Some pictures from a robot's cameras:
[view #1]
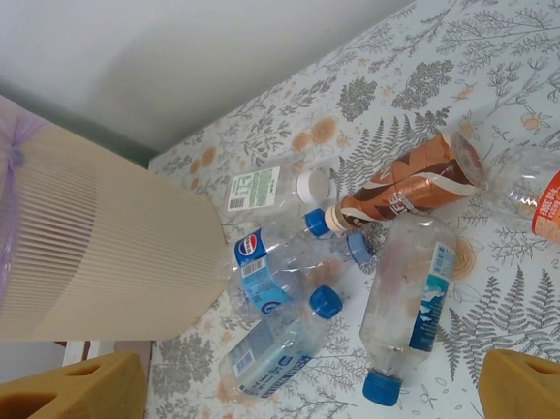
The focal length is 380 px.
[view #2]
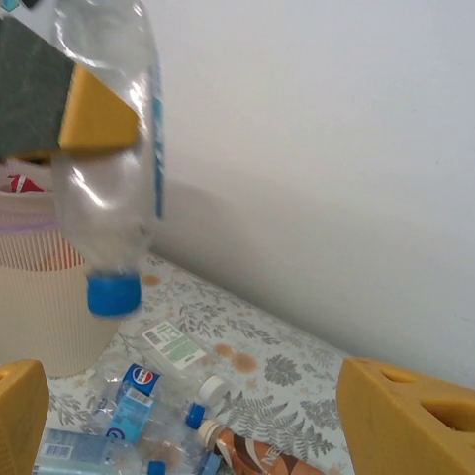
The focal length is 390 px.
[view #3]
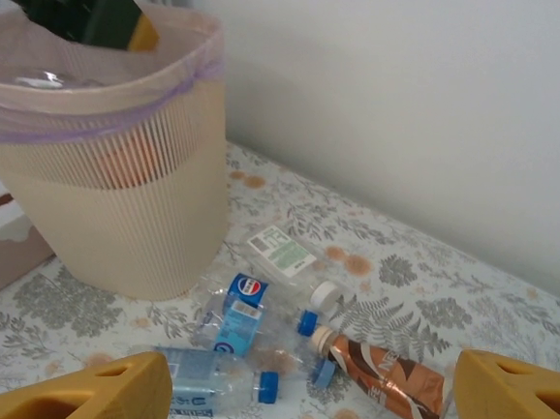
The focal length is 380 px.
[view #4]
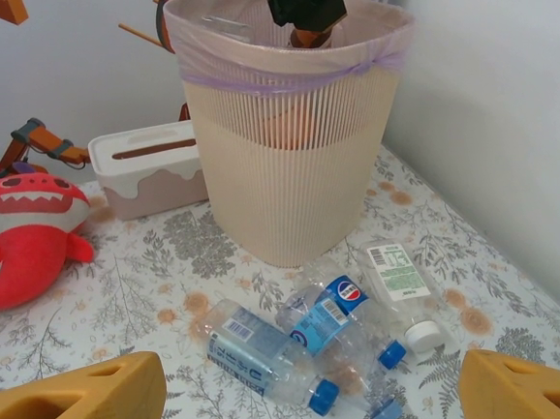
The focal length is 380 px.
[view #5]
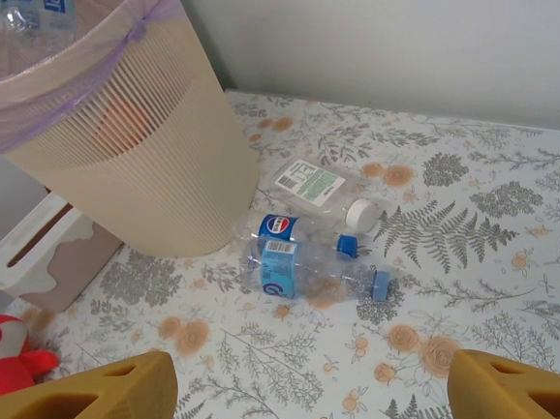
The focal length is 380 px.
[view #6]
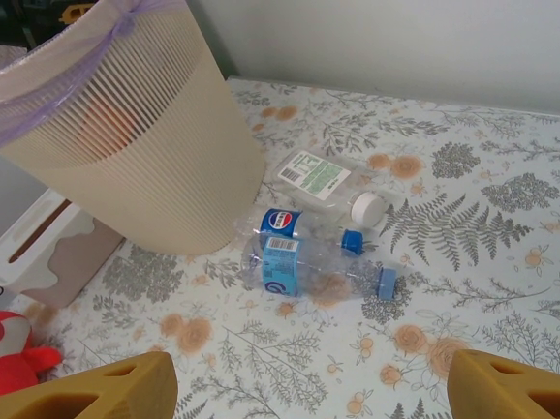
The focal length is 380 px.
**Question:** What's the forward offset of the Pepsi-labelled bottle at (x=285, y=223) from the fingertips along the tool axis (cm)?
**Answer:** 32.4 centimetres.

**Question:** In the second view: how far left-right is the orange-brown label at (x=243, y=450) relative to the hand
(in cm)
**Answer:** 6.1 centimetres right.

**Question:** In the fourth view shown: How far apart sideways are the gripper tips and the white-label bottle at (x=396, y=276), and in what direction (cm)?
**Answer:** 11.1 centimetres right.

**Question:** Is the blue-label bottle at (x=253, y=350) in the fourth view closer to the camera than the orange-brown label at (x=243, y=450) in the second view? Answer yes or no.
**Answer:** Yes.

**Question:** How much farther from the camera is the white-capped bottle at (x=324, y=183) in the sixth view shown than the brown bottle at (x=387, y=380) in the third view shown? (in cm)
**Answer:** 7.9 centimetres.

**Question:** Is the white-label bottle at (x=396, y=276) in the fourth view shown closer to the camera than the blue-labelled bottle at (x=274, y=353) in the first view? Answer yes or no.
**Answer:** No.

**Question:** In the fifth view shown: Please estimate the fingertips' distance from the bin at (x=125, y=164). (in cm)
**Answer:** 37.8 centimetres.

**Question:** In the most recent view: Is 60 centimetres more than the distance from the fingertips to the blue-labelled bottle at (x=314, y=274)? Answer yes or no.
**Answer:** Yes.

